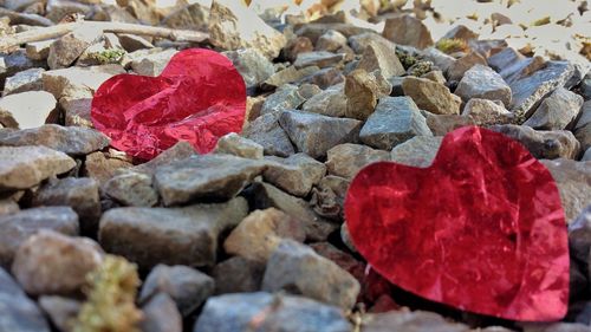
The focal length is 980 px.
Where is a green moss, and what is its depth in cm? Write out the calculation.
Position in the image: (110, 298)
Opposite edges: (99, 331), (124, 259)
Apparent size = √((124 − 99)² + (331 − 259)²) = 76 px
True size ≈ 1.5 cm
Distance from the camera = focal length × true size ÷ apparent size = 980 × 1.5 ÷ 76 = 19.3 cm
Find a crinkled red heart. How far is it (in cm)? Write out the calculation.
Position in the image: (468, 228)
Opposite edges: (350, 186), (567, 264)
Apparent size = √((567 − 350)² + (264 − 186)²) = 231 px
True size ≈ 5.7 cm
Distance from the camera = focal length × true size ÷ apparent size = 980 × 5.7 ÷ 231 = 24.2 cm
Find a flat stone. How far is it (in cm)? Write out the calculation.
Position in the image: (169, 233)
Opposite edges: (99, 240), (245, 215)
Apparent size = √((245 − 99)² + (240 − 215)²) = 148 px
True size ≈ 3.4 cm
Distance from the camera = focal length × true size ÷ apparent size = 980 × 3.4 ÷ 148 = 22.5 cm
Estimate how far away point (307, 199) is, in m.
0.275
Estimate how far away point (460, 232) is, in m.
0.242
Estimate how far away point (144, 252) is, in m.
0.223
